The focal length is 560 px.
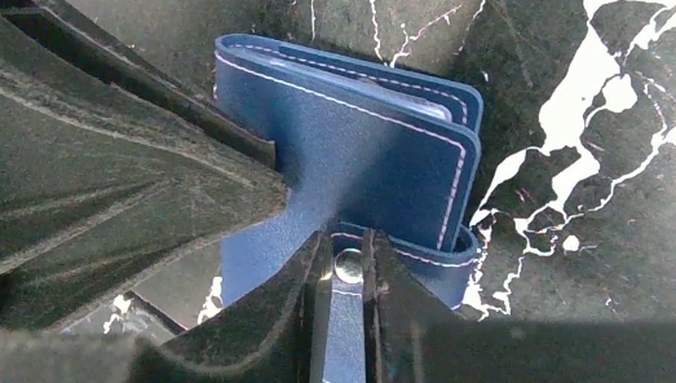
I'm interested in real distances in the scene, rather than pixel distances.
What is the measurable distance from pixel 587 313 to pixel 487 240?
35 mm

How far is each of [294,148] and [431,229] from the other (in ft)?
0.139

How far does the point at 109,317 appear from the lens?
0.930 ft

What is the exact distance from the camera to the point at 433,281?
5.95 inches

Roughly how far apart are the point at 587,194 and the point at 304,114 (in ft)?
0.247

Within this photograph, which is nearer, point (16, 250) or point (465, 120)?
point (16, 250)

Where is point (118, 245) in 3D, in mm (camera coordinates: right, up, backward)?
(-49, -12, -130)

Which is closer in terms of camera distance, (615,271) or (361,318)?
(615,271)

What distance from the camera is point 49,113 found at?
3.67 inches

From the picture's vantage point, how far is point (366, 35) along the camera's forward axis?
14.5 cm

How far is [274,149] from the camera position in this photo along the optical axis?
0.154m

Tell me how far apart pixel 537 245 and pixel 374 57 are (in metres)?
0.068

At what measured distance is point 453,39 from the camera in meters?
0.135

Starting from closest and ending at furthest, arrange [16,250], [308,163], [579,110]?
[16,250], [579,110], [308,163]

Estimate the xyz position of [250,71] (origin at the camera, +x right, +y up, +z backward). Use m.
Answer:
(-0.023, 0.031, -0.146)

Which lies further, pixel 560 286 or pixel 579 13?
pixel 560 286

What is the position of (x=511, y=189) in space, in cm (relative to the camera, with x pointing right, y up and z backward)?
(4.7, 0.1, -14.8)

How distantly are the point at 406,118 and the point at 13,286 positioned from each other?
9.4cm

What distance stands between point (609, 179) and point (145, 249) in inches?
4.47

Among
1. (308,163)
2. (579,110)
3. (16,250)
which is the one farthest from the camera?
(308,163)

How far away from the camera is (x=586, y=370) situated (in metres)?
0.032

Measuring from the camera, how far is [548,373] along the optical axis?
3.2 centimetres

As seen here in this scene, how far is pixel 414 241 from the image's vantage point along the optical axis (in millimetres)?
149
